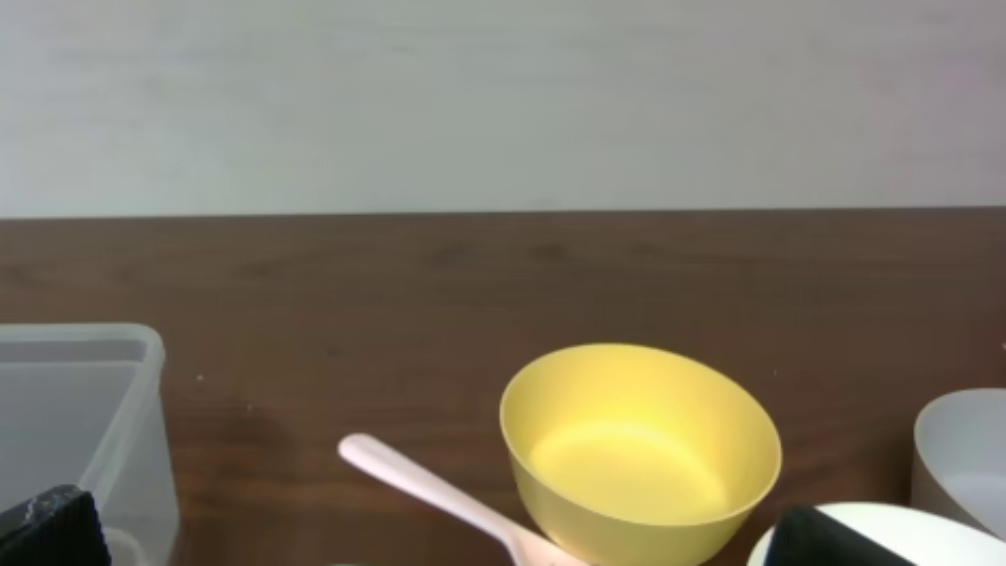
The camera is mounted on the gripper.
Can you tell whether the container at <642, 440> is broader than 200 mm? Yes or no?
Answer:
no
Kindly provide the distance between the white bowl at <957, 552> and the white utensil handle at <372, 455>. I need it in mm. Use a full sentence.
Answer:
The distance from the white bowl at <957, 552> to the white utensil handle at <372, 455> is 241 mm.
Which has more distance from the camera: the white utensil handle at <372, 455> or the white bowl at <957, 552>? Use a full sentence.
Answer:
In terms of distance to the camera, between the white bowl at <957, 552> and the white utensil handle at <372, 455> the larger belongs to the white utensil handle.
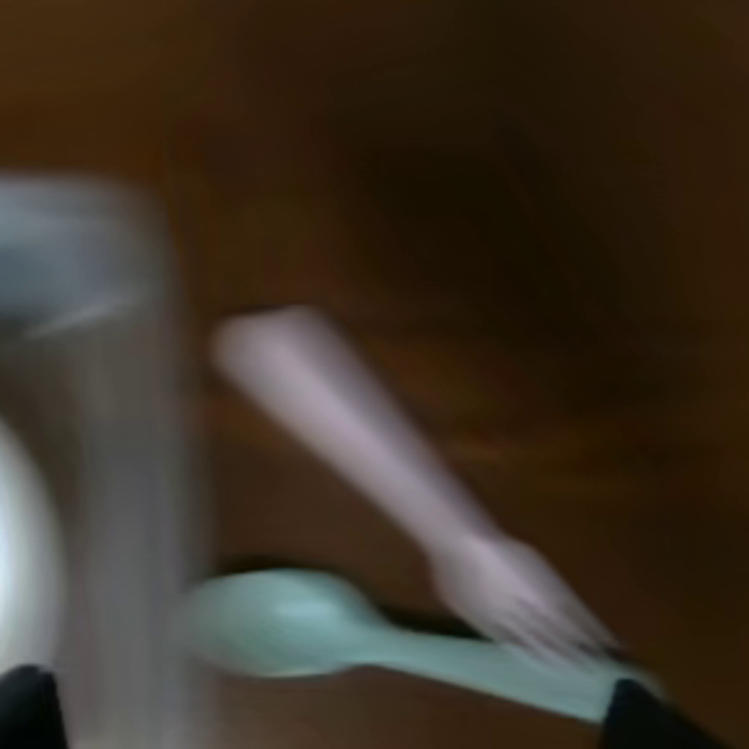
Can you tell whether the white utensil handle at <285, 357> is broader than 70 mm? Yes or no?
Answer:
no
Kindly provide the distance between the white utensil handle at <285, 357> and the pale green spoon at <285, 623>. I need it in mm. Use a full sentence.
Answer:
The distance from the white utensil handle at <285, 357> to the pale green spoon at <285, 623> is 87 mm.
